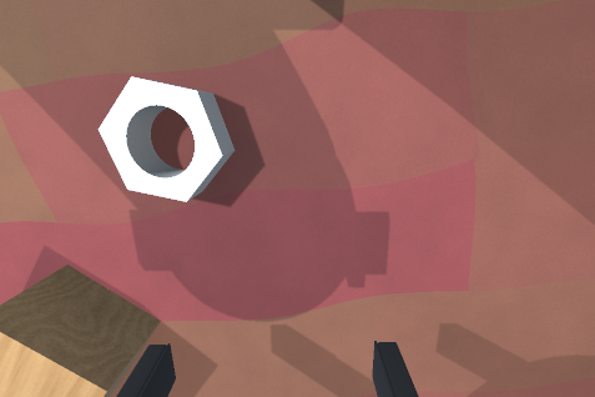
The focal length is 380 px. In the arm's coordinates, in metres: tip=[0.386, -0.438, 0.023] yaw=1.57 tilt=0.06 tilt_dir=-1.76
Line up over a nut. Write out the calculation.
Nut: pixel (140, 151)
Spot straight below the gripper: (286, 291)
Error right in the image ≈ -0.052 m
Error up in the image ≈ 0.064 m
Image right, in the arm's axes = (cos(yaw), sin(yaw)) = (cos(1.57), sin(1.57)) = (0.001, 1.000)
Image up, in the arm's axes = (-sin(yaw), cos(yaw)) = (-1.000, 0.001)
Move = error right × image right + error up × image up = -0.052 × (0.001, 1.000) + 0.064 × (-1.000, 0.001) = (-0.064, -0.052) m
Goal = tip + move = (0.386, -0.438) + (-0.064, -0.052) = (0.322, -0.490) m
Length of the move = √((-0.064)² + (-0.052)²) = 0.082 m
Lined up before the move (within 0.02 m)? 0.082 ≥ 0.02, so no
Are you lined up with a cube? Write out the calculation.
Cube: pixel (48, 363)
Spot straight below the gripper: (286, 291)
Error right in the image ≈ -0.080 m
Error up in the image ≈ -0.005 m
Image right, in the arm's axes = (cos(yaw), sin(yaw)) = (cos(1.57), sin(1.57)) = (0.001, 1.000)
Image up, in the arm's axes = (-sin(yaw), cos(yaw)) = (-1.000, 0.001)
Move = error right × image right + error up × image up = -0.080 × (0.001, 1.000) + (-0.005) × (-1.000, 0.001) = (0.005, -0.080) m
Goal = tip + move = (0.386, -0.438) + (0.005, -0.080) = (0.391, -0.518) m
Length of the move = √(0.005² + (-0.080)²) = 0.080 m
Lined up (within 0.02 m)? 0.080 ≥ 0.02, so no
